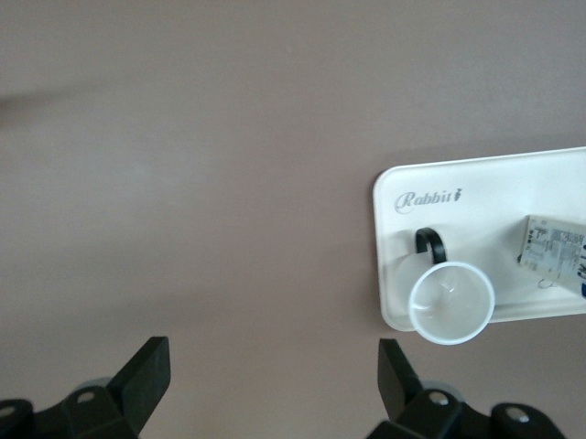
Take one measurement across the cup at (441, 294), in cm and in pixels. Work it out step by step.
Real size ≈ 11.8 cm
Edges: (403, 262), (482, 329)
Apparent size = √((482 - 403)² + (329 - 262)²) = 104 px
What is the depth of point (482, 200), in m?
0.463
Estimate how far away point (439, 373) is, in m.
0.499
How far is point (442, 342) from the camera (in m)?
0.400
